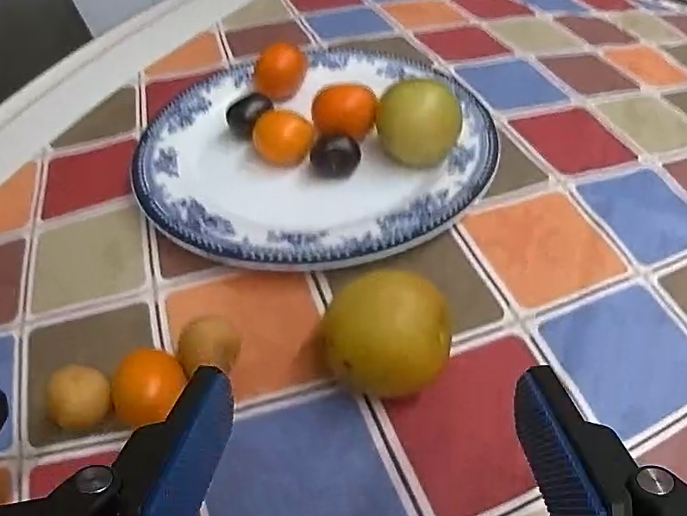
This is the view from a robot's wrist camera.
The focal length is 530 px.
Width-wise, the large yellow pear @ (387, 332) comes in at 0.048 m.
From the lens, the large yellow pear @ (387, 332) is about 0.180 m away.
